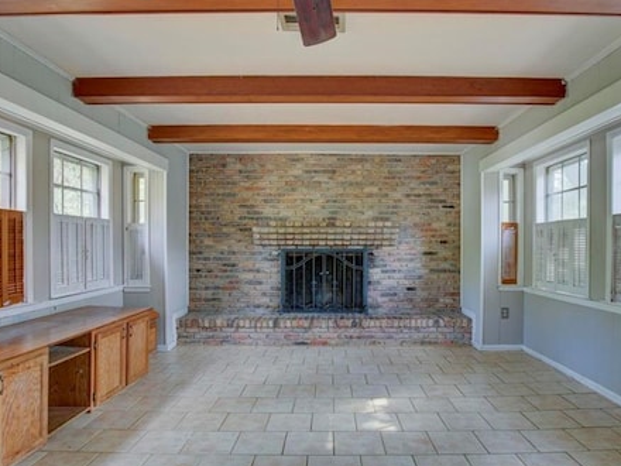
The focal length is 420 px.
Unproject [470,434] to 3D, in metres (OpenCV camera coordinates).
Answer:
(1.19, 1.49, 3.04)

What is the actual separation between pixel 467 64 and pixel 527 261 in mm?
3005

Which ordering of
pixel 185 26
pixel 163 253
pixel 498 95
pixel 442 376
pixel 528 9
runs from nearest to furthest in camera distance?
pixel 528 9 → pixel 185 26 → pixel 498 95 → pixel 442 376 → pixel 163 253

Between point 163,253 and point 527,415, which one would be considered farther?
point 163,253

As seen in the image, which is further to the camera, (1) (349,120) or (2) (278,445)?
(1) (349,120)

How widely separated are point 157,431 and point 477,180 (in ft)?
16.0

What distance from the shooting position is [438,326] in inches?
230

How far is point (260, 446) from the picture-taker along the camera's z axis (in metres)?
2.93

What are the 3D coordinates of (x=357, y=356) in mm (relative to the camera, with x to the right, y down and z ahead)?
(606, 1563, 5273)

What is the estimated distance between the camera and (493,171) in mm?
5452

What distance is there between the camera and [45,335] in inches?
128

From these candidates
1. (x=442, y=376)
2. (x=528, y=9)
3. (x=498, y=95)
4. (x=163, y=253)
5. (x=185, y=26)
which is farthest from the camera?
(x=163, y=253)

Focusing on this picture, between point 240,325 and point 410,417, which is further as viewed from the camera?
point 240,325

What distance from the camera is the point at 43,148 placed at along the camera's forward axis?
3.95 m

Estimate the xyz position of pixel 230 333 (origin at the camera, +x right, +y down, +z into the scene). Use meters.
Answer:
(-1.11, 1.42, 5.94)

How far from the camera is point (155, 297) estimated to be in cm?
560

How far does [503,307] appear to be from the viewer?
18.0 feet

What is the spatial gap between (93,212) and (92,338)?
192cm

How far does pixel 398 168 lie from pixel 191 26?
422cm

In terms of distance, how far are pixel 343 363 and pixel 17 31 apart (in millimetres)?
4273

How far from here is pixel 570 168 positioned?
4536 millimetres

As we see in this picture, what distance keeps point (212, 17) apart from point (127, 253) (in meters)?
3.68

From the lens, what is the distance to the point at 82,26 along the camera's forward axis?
9.77ft
